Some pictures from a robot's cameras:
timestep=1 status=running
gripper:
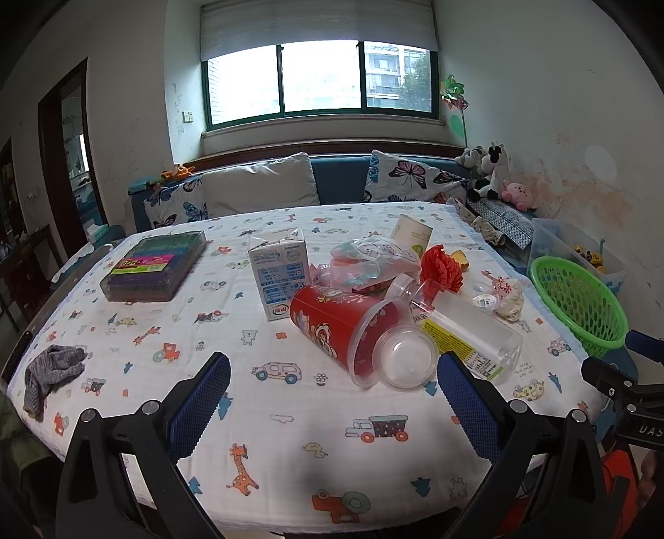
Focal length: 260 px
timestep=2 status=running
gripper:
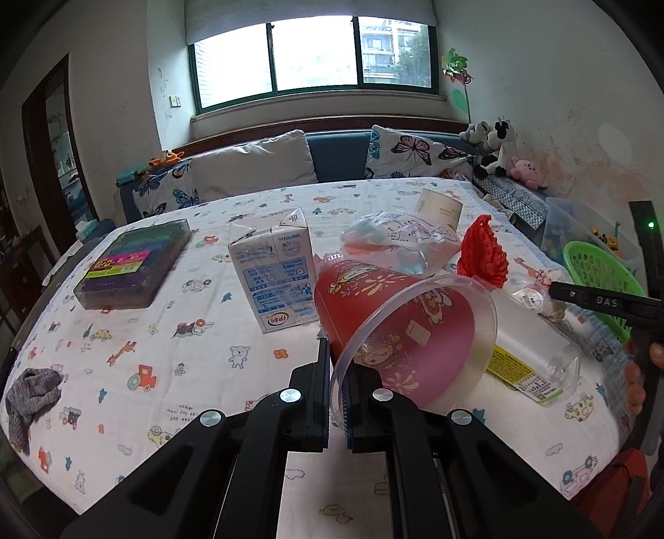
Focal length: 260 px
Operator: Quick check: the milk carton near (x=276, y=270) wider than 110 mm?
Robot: no
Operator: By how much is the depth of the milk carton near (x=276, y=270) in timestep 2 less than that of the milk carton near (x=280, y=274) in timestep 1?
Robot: 84 mm
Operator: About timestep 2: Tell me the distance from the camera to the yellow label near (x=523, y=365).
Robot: 144 mm
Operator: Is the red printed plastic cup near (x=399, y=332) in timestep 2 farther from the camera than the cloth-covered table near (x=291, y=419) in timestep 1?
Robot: no
